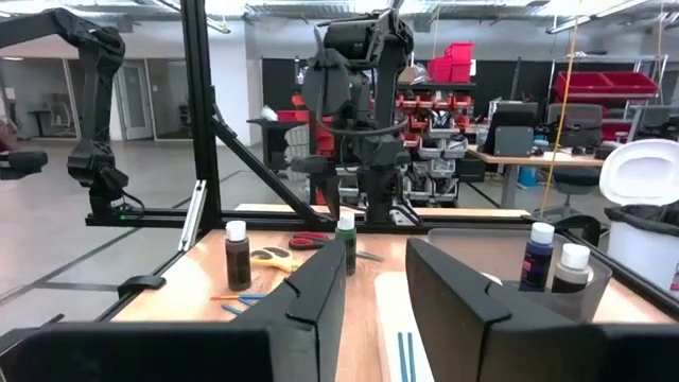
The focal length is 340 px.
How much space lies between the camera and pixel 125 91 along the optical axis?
15.576 ft

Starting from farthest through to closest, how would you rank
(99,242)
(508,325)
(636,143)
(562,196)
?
(562,196)
(99,242)
(636,143)
(508,325)

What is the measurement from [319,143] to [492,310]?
256.5cm

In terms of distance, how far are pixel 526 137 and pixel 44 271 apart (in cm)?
320.0

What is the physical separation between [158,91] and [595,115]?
5257 millimetres

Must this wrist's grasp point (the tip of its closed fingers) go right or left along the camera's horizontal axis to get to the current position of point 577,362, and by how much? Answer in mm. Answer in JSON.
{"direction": "right", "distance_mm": 17}

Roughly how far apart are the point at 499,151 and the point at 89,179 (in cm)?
216.2

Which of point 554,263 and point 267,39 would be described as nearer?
point 554,263

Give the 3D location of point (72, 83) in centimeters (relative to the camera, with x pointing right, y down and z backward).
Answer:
(-354.1, -143.1, -445.8)

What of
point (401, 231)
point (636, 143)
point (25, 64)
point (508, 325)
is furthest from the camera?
point (25, 64)

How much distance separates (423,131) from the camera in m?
2.244

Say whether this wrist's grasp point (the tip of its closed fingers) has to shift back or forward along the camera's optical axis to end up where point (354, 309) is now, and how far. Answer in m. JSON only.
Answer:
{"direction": "forward", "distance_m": 0.351}

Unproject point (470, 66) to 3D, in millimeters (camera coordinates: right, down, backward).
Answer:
(782, -758, -2056)

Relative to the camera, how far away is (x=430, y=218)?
75.7 cm

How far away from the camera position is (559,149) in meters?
2.486

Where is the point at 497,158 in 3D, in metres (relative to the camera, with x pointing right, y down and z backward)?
(0.976, -0.207, -2.132)

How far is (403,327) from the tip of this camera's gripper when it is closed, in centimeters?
33.4

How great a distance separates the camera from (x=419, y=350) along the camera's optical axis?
378 mm

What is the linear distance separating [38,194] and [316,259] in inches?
195.69

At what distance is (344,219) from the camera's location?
1.727ft

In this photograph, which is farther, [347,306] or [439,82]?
[439,82]

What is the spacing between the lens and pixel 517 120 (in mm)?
2170

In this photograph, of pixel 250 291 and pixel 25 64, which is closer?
pixel 250 291

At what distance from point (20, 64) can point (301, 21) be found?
11.799 ft

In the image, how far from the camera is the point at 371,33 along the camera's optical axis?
46.7 cm

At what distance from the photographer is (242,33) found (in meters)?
4.619

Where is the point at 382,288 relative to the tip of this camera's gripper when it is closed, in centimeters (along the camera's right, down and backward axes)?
(3.9, 9.6, -29.9)
